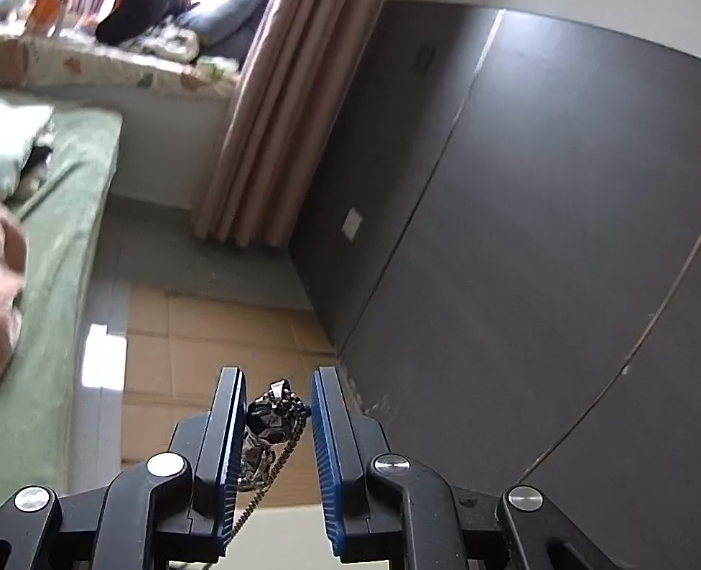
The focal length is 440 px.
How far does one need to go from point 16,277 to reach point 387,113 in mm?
1243

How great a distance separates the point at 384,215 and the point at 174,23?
132.0 cm

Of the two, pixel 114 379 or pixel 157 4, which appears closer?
pixel 114 379

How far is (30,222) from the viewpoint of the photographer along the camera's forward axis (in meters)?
0.63

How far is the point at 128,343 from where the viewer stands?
1.10 m

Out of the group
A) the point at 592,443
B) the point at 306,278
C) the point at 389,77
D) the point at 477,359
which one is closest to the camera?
the point at 592,443

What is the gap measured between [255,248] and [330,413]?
71.59 inches

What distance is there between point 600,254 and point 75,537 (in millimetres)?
854

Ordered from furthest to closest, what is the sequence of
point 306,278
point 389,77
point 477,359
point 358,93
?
point 306,278 → point 358,93 → point 389,77 → point 477,359

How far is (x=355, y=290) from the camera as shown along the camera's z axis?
1439mm

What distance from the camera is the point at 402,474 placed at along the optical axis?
8.0 cm

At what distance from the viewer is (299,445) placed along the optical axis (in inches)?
42.72

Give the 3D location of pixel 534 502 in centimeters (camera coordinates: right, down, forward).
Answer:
(3.6, 4.0, 7.1)

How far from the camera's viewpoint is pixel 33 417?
370mm

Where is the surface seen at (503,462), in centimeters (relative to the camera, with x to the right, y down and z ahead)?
(32.9, 36.6, 83.5)

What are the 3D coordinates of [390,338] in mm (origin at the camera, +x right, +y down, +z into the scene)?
(114, 150, 1245)

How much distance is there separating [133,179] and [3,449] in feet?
4.81

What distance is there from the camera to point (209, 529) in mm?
67

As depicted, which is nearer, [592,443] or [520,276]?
[592,443]

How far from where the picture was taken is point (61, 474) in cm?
35.6

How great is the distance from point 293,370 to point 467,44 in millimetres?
1093

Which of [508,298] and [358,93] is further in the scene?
[358,93]

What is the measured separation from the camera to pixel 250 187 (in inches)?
63.48
